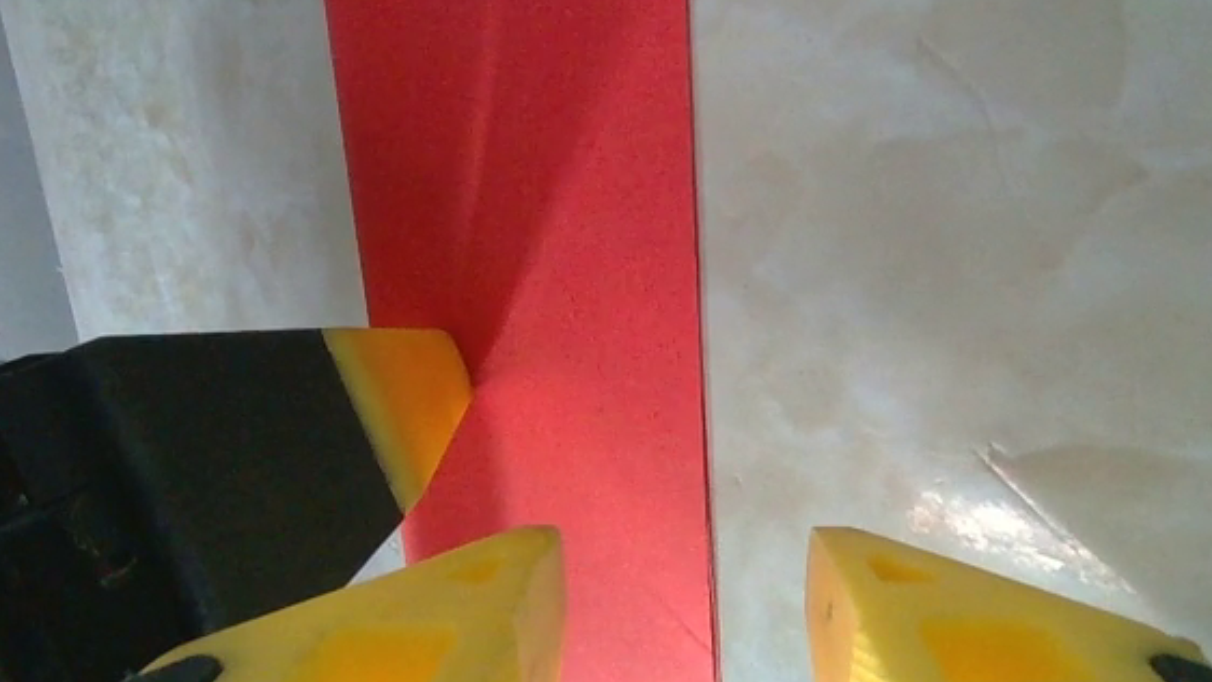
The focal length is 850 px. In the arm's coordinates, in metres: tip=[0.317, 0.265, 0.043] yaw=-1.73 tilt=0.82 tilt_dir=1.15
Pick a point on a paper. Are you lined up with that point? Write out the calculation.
Paper: pixel (555, 113)
Spot straight below the gripper: (859, 465)
Gap right in the picture ≈ -0.063 m
Gap up in the picture ≈ 0.044 m
Picture right, in the arm's axes = (cos(yaw), sin(yaw)) = (cos(-1.73), sin(-1.73)) = (-0.159, -0.987)
Picture up, in the arm's axes = (-sin(yaw), cos(yaw)) = (0.987, -0.159)
Move = gap right × picture right + gap up × picture up = -0.063 × (-0.159, -0.987) + 0.044 × (0.987, -0.159) = (0.053, 0.055) m
Target = tip + move = (0.317, 0.265) + (0.053, 0.055) = (0.370, 0.320) m
Length of the move = √(0.053² + 0.055²) = 0.076 m
Lined up (within 0.02 m)? 0.076 ≥ 0.02, so no
